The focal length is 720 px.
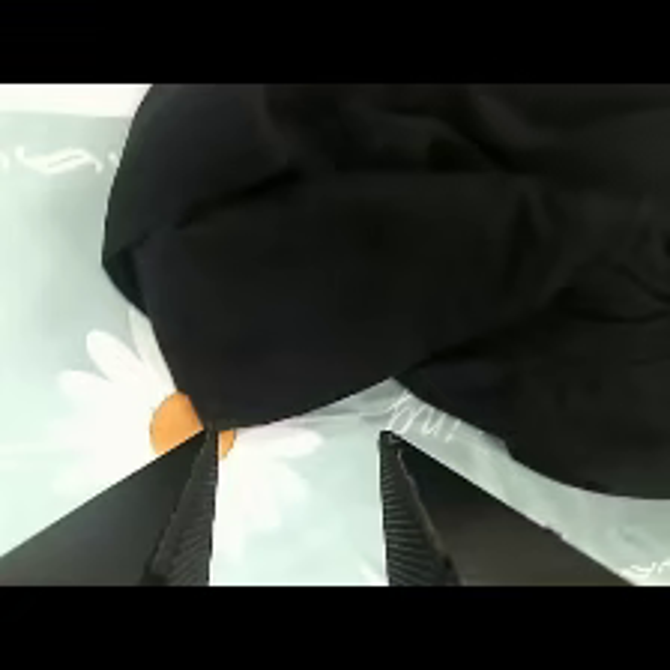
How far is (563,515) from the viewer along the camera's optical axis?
396mm

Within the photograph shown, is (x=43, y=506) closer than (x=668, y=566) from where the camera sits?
Yes

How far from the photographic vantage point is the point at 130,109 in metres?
0.294

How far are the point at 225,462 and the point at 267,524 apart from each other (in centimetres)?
3.6

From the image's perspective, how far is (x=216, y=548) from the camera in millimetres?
315

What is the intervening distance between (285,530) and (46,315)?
0.466 feet

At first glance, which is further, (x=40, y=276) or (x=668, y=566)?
(x=668, y=566)

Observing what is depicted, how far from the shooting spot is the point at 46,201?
0.283 metres

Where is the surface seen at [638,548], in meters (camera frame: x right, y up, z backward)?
(0.191, -0.119, -0.421)

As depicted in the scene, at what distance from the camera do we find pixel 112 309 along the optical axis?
0.966 feet

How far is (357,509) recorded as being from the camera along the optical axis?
344 mm

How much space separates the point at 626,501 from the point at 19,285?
1.130ft

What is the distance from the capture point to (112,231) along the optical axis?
28.2 cm

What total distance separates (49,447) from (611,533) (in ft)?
1.021

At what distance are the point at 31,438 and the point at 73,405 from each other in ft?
0.066

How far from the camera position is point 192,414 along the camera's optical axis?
0.310 meters

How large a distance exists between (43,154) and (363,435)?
0.186 meters

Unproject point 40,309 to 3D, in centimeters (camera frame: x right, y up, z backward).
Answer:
(-10.7, 1.5, -28.4)

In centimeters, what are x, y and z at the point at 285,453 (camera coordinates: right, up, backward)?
(-1.2, -4.9, -32.8)

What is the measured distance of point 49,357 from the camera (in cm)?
28.6

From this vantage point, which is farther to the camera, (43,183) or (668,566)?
(668,566)
